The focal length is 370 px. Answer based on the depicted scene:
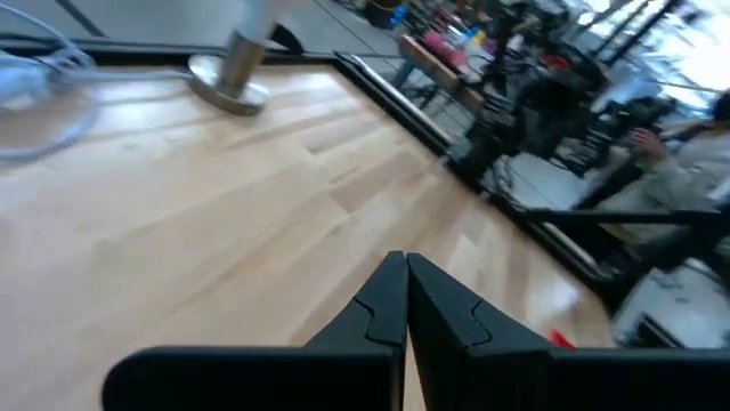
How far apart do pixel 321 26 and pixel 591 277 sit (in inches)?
109.06

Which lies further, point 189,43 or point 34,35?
point 189,43

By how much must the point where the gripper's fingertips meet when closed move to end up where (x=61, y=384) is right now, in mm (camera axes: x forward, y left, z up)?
(78, 167, -71)

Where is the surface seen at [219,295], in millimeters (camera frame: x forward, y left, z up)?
(268, 108, -63)

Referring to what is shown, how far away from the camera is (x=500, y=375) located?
0.044m

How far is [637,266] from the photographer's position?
688mm

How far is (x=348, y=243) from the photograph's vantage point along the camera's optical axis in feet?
1.259

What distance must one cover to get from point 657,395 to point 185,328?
258 millimetres

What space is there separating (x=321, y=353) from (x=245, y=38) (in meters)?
0.462

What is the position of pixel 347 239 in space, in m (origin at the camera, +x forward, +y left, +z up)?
(0.387, 0.021, -0.032)

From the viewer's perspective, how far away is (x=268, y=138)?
0.438m

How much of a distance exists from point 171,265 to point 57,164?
0.374ft

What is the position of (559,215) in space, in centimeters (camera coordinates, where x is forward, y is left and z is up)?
(74.3, -38.8, -1.4)

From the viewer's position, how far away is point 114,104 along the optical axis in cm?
34.1

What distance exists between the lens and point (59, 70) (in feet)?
0.989

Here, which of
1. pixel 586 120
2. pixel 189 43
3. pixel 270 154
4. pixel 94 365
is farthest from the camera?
pixel 586 120

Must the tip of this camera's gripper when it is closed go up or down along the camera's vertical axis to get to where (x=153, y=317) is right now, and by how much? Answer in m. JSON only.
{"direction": "down", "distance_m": 0.050}

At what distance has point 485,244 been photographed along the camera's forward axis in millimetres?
546

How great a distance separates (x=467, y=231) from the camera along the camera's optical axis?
21.49 inches

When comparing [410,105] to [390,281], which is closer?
[390,281]

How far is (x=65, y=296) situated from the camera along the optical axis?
0.706 feet

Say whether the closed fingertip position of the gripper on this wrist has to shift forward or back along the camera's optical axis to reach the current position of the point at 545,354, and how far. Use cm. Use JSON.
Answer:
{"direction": "back", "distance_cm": 7.4}

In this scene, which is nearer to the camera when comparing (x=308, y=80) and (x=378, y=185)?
(x=378, y=185)

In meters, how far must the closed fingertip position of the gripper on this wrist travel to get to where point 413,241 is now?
0.346

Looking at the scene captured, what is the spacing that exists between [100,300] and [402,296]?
0.227 m

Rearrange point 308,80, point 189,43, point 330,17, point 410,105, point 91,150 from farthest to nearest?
point 330,17 > point 410,105 > point 308,80 > point 189,43 > point 91,150

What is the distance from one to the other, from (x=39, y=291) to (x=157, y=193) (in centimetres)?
11.0
